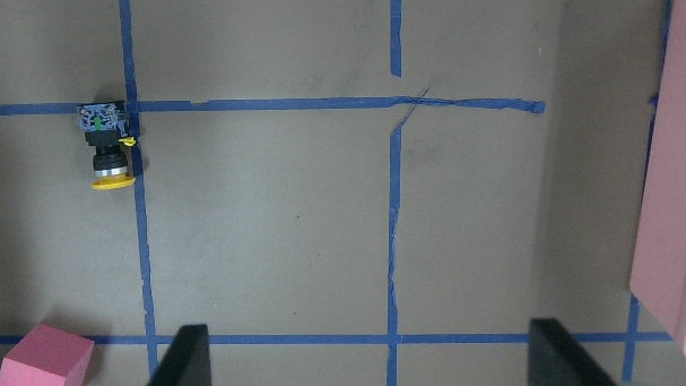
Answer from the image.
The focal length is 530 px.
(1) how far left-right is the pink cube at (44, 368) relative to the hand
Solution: Left by 26.8 cm.
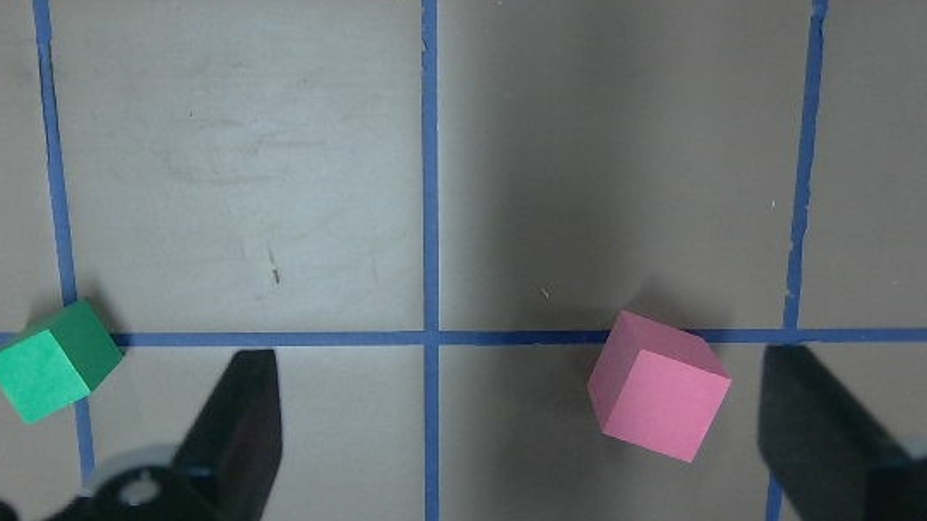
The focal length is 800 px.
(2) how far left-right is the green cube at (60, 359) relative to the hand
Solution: Left by 25.7 cm.
